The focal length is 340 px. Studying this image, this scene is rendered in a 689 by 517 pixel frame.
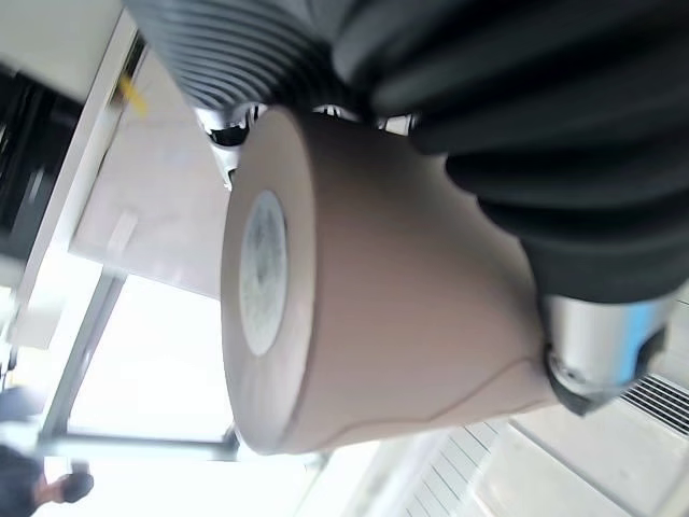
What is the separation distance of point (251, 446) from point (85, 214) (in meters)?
1.404

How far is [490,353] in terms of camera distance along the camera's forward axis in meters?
0.082

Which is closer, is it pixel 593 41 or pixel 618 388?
pixel 593 41

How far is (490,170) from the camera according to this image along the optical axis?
6.4 cm

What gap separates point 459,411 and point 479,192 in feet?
0.174

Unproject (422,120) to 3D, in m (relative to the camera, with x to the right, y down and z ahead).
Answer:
(0.013, -0.030, 0.064)

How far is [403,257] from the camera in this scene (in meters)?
0.073

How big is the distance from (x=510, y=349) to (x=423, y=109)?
6.0 centimetres

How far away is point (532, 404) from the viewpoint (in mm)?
94

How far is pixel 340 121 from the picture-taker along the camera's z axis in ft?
0.264

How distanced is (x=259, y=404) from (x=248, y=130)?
0.080 metres

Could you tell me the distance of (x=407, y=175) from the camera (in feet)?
0.259

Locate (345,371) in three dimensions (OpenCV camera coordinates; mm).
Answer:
(-2, 19, 67)

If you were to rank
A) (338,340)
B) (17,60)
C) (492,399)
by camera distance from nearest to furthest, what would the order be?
(338,340) → (492,399) → (17,60)

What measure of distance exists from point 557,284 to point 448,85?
1.88 inches

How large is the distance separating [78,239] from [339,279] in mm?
1455

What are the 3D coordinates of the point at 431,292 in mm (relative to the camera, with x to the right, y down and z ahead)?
(18, 3, 75)

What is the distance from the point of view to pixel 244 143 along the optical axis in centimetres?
9.8

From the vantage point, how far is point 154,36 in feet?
0.234

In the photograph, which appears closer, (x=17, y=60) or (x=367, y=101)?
(x=367, y=101)

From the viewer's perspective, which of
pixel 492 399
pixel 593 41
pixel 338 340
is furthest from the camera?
pixel 492 399

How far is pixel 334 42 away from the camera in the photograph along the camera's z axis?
2.37 inches
